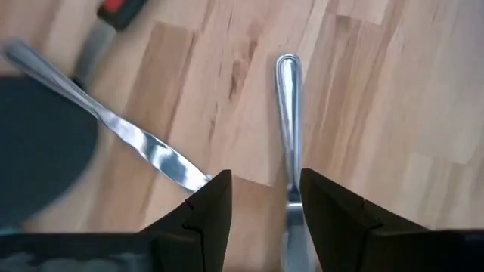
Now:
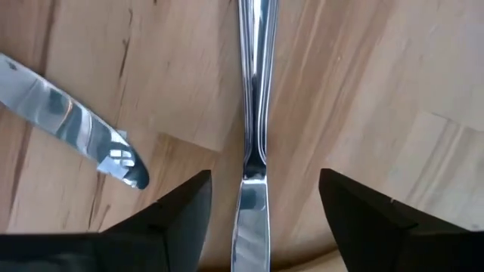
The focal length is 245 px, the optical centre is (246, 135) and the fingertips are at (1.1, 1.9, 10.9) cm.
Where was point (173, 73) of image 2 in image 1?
[240, 139]
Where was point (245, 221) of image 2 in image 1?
[295, 234]
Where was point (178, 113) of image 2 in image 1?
[243, 162]
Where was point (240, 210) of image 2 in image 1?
[290, 226]
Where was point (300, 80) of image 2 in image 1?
[321, 135]
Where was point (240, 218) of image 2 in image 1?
[291, 232]
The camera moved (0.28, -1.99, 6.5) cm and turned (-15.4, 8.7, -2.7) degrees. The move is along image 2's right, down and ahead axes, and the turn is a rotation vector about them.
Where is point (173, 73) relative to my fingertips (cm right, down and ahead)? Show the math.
Match in image 1: (240, 139)
Lens distortion: small
Corrected for the turn = (240, 139) rotated by (15.4, -8.7, 2.7) degrees = (203, 70)
Parallax in x = 203 - 173 = 30 px
Pixels from centre = 203 - 246 = -43 px
Depth = (focal length * move right - pixels from centre * move ahead) / parallax = (245 * 0.28 - (-43) * 6.5) / 30 = (68.6 - (-279.5)) / 30 = 348.1 / 30 = 11.6 cm
Right of the camera = (x - centre x) * depth / focal length = (173 - 246) * 11.6 / 245 = -3.5 cm
Down from the camera = (y - centre y) * depth / focal length = (73 - 135) * 11.6 / 245 = -2.9 cm
From the fingertips = (right, down, depth) - fingertips = (-3.5, -2.9, 11.6) - (1.1, 1.9, 10.9) = (-4.6, -4.8, 0.7) cm
If I closed now, would that point be between the fingertips? no
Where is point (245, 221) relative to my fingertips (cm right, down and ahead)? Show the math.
Match in image 1: (295, 234)
Lens distortion: small
Corrected for the turn = (295, 234) rotated by (15.4, -8.7, 2.7) degrees = (252, 163)
Parallax in y = 163 - 221 = -58 px
Pixels from centre = 163 - 135 = 28 px
Depth = (focal length * move down - pixels from centre * move ahead) / parallax = (245 * (-1.99) - 28 * 6.5) / (-58) = (-487.55 - 182) / (-58) = -669.55 / (-58) = 11.5 cm
Right of the camera = (x - centre x) * depth / focal length = (245 - 246) * 11.5 / 245 = 0.0 cm
Down from the camera = (y - centre y) * depth / focal length = (221 - 135) * 11.5 / 245 = 4.0 cm
From the fingertips = (right, down, depth) - fingertips = (0.0, 4.0, 11.5) - (1.1, 1.9, 10.9) = (-1.1, 2.1, 0.6) cm
If I closed now, would that point be between the fingertips? no
